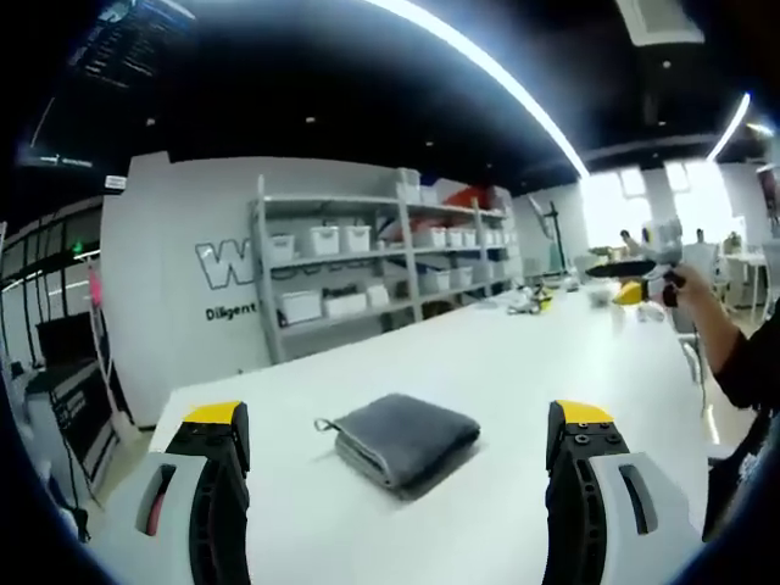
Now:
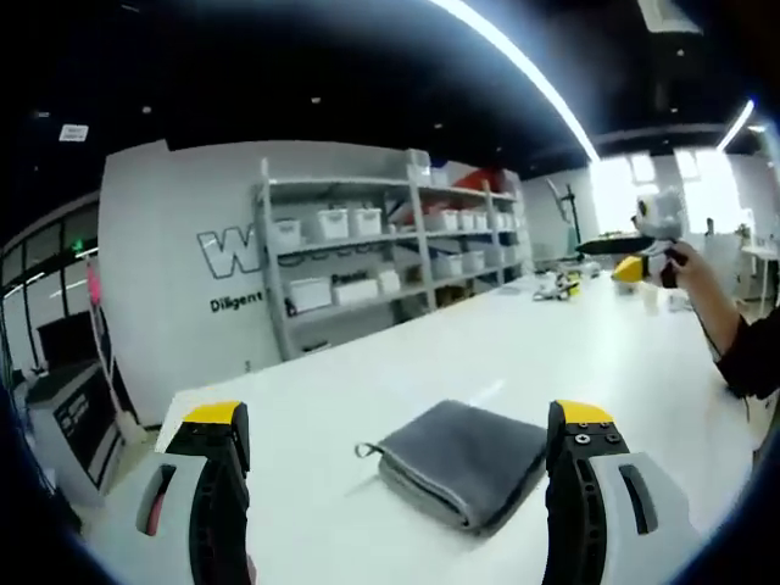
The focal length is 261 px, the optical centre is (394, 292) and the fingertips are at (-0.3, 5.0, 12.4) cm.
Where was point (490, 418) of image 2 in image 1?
[426, 406]
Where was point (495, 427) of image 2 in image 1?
[428, 411]
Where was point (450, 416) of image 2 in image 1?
[395, 402]
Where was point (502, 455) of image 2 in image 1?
[430, 433]
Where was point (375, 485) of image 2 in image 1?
[333, 458]
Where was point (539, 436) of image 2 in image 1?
[461, 420]
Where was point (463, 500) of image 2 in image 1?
[386, 462]
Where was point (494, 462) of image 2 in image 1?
[419, 437]
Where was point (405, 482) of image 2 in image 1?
[351, 451]
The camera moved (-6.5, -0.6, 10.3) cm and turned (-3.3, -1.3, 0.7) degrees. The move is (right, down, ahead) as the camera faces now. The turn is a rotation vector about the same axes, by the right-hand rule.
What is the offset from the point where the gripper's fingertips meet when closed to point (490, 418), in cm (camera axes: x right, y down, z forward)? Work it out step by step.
In image 1: (426, 406)
Lens distortion: too large to triangulate
Estimated depth ≈ 31.0 cm
Right of the camera ≈ 13.2 cm
Down from the camera ≈ 17.3 cm
From the fingertips = (right, down, depth) − fingertips = (13.2, 17.3, 31.0) − (-0.3, 5.0, 12.4) = (13.5, 12.3, 18.6) cm
Would closing now pinch that exact spot? no
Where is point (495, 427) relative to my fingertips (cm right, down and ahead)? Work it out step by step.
In image 1: (428, 411)
Lens distortion: too large to triangulate
Estimated depth ≈ 29.0 cm
Right of the camera ≈ 13.2 cm
Down from the camera ≈ 17.6 cm
From the fingertips = (right, down, depth) − fingertips = (13.2, 17.6, 29.0) − (-0.3, 5.0, 12.4) = (13.5, 12.6, 16.6) cm
Would closing now pinch that exact spot? no
